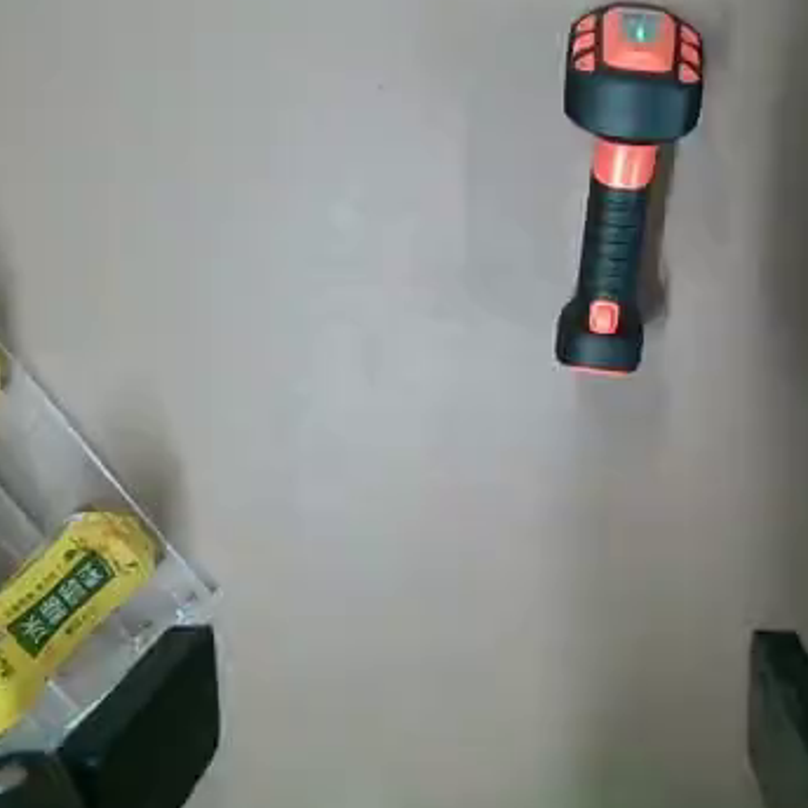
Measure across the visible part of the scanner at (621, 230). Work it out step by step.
Actual span ≈ 19.6 cm
Edge pixels: (611, 373), (639, 3)
Apparent span = √((639 - 611)² + (373 - 3)²) = 371 px
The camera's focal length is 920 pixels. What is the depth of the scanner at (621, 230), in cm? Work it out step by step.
Distance from the camera = focal length · actual span / apparent span = 920 · 19.6 / 371 = 48.6 cm
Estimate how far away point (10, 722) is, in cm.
47.3
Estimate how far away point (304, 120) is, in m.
0.538
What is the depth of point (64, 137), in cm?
55.0
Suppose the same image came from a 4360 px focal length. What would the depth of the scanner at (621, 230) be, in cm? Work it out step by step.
Distance from the camera = focal length · actual span / apparent span = 4360 · 19.6 / 371 = 230.3 cm
